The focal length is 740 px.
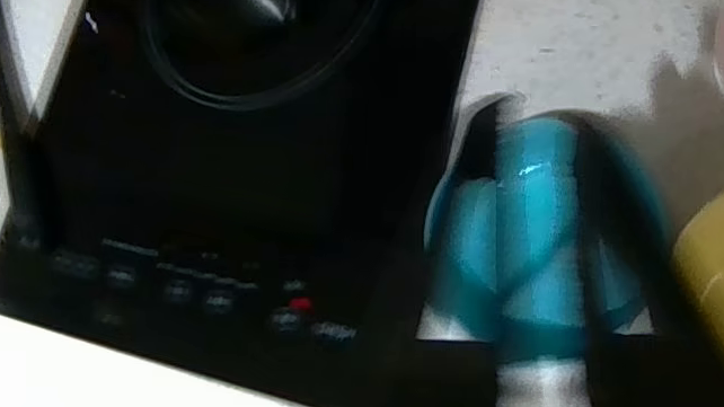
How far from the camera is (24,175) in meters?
0.551

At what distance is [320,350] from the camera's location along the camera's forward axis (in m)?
0.423

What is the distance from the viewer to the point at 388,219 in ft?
1.398

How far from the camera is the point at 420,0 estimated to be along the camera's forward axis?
467mm

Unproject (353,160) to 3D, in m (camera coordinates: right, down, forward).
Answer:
(-0.004, -0.026, 0.446)

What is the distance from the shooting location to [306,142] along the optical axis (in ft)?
1.532

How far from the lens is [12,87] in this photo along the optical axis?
1.917 feet

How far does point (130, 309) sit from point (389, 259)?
175 mm

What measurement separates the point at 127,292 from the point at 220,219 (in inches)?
2.96

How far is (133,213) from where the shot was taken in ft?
1.653

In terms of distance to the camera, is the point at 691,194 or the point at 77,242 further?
the point at 77,242

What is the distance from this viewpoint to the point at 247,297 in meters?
0.451

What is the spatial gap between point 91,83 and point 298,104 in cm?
17.2

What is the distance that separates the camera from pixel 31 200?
542 mm

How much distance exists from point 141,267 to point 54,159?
120mm

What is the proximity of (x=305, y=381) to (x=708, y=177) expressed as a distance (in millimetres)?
246

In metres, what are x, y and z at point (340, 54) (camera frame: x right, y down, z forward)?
(-0.013, -0.096, 0.474)

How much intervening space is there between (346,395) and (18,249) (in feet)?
0.877

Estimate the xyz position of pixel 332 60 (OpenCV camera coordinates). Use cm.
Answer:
(-1.8, -9.3, 47.5)

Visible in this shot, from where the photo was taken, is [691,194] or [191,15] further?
[191,15]
